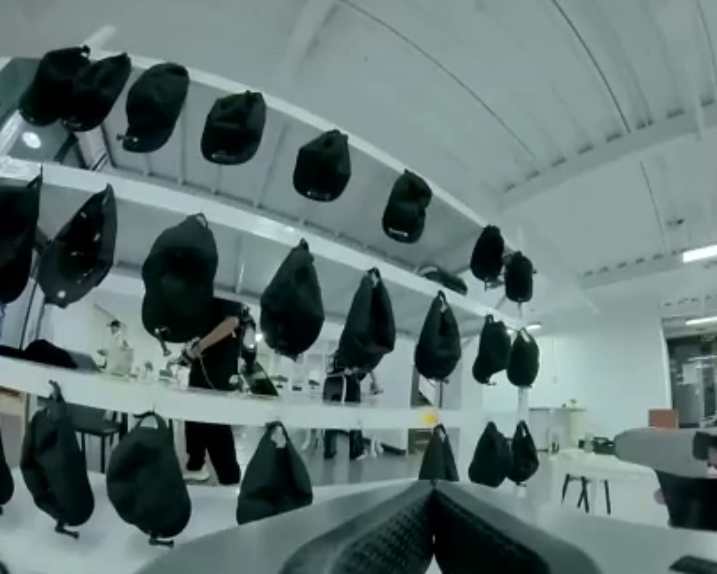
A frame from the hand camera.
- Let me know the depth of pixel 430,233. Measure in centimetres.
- I'd estimate 126.7 cm.
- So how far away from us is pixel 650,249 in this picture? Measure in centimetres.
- I'd estimate 202.0 cm.
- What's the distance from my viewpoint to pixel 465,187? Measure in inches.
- Close to 83.0 in.
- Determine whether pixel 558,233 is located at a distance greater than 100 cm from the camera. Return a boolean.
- True
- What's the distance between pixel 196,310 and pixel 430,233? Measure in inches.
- Just about 40.5 in.
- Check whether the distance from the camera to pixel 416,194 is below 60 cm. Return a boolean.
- False
